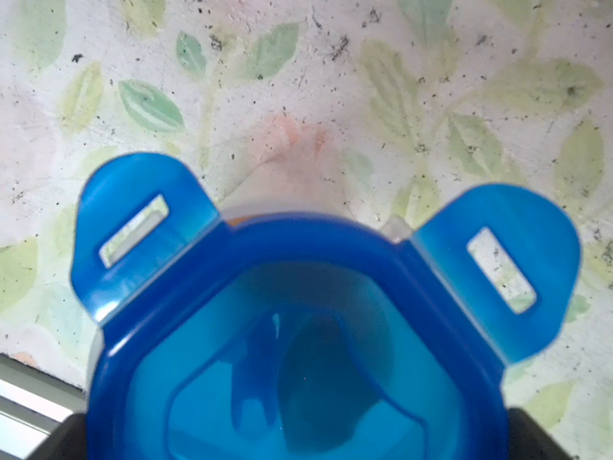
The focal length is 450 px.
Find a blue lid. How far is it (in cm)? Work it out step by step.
Pixel: (298, 418)
Opposite edges: (102, 354), (532, 354)
Span in pixels = 532 - 102 = 430 px
Physical span ≈ 8.7 cm
Depth = focal length × physical span / span in pixels = 450 × 8.7 / 430 = 9.1 cm
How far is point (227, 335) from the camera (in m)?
0.09
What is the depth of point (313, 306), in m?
0.09
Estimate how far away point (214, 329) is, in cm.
8.9
